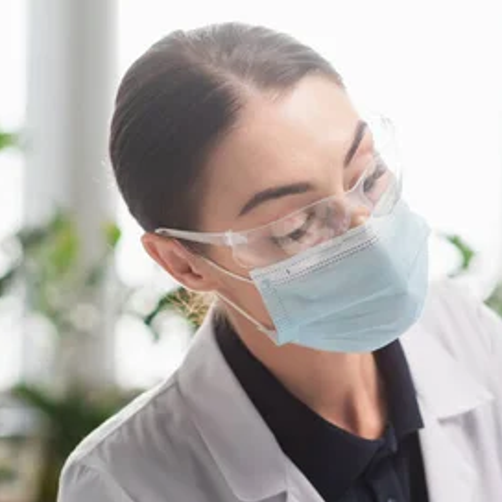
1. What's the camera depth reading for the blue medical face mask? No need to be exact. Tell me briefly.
About 1.7 m.
